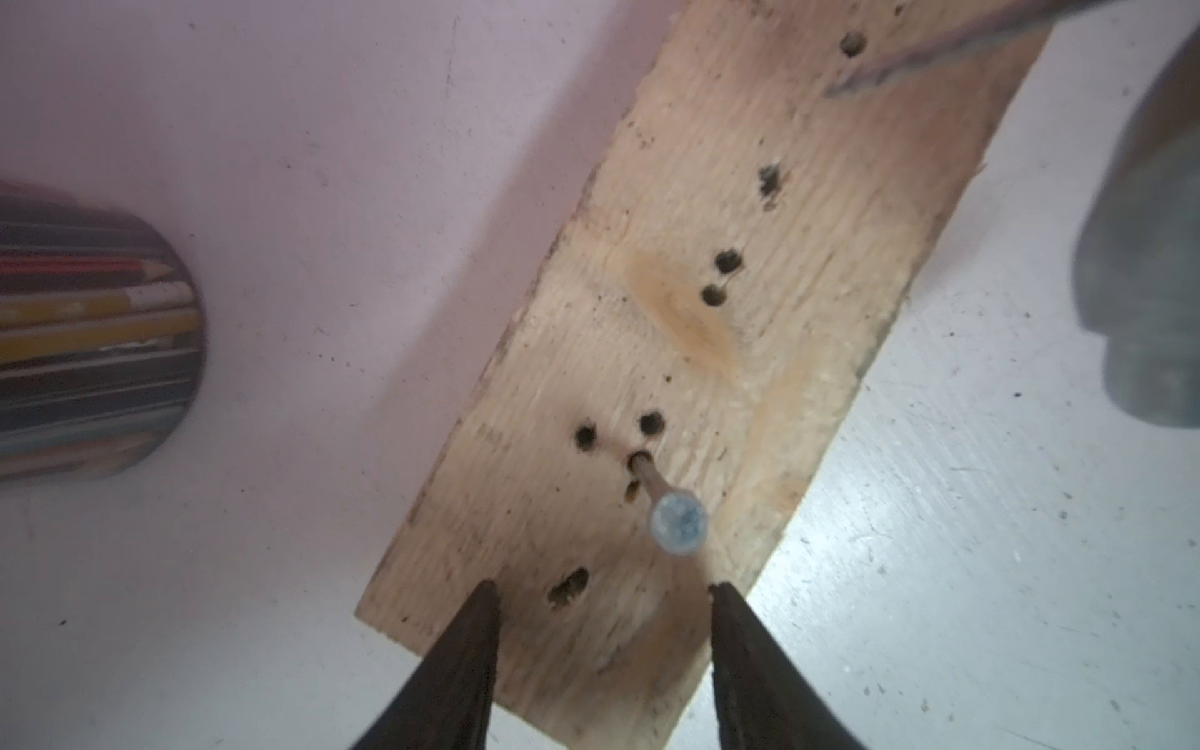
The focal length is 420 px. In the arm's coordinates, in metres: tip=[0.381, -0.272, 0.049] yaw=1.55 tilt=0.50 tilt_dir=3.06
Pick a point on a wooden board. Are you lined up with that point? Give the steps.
Wooden board: pixel (614, 347)
Spot straight below the gripper: (602, 598)
Gap right in the image ≈ 0.003 m
Gap up in the image ≈ 0.055 m
Image right, in the arm's axes = (cos(yaw), sin(yaw)) = (cos(1.55), sin(1.55)) = (0.021, 1.000)
Image up, in the arm's axes = (-sin(yaw), cos(yaw)) = (-1.000, 0.021)
Move = gap right × image right + gap up × image up = 0.003 × (0.021, 1.000) + 0.055 × (-1.000, 0.021) = (-0.055, 0.004) m
New position = tip + move = (0.381, -0.272) + (-0.055, 0.004) = (0.326, -0.268) m
Length of the move = √((-0.055)² + 0.004²) = 0.055 m
Lined up (within 0.02 m)? 0.055 ≥ 0.02, so no
